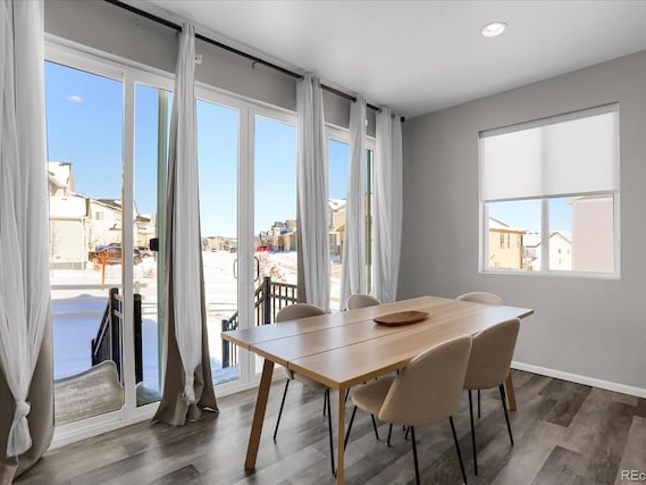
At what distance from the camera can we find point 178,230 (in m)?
2.55

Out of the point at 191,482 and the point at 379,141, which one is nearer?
the point at 191,482

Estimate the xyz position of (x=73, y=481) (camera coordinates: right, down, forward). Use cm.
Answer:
(-129, 123, 193)

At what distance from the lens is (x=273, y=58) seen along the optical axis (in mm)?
3122

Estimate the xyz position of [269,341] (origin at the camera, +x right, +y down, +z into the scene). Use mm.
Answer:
(-267, 496, 1851)

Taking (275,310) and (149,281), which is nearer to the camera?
(149,281)

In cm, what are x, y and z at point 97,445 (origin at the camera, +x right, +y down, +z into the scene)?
(-137, 123, 226)

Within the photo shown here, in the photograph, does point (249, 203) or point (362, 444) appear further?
point (249, 203)

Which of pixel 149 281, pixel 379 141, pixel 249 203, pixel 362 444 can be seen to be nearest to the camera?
pixel 362 444

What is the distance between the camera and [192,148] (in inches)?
103

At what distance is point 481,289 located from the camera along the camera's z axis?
3.89 meters

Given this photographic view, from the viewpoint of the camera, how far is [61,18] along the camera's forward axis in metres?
2.19

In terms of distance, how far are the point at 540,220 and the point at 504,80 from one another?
55.0 inches

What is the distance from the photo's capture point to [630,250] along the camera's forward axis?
2966 mm

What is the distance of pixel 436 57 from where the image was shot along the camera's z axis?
3.03 metres

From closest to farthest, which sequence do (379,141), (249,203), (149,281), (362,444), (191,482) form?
1. (191,482)
2. (362,444)
3. (149,281)
4. (249,203)
5. (379,141)

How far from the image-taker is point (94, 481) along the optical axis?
192cm

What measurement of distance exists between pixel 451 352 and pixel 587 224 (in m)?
2.59

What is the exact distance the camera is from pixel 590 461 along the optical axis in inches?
79.5

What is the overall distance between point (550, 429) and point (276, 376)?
84.5 inches

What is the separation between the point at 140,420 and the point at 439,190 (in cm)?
361

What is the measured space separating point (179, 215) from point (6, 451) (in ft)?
5.05

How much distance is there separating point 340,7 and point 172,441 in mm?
2965
